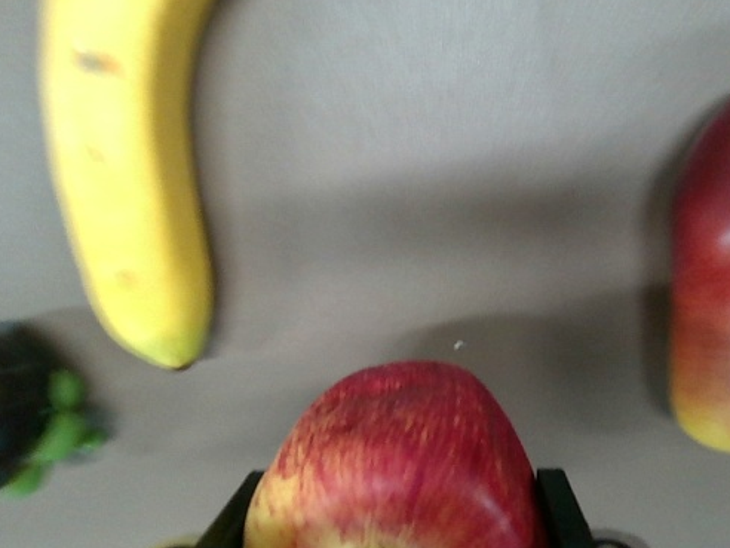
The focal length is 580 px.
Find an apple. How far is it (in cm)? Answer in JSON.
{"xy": [392, 514], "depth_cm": 11.5}
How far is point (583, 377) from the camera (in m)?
0.220
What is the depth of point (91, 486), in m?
0.252
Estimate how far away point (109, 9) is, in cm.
16.0
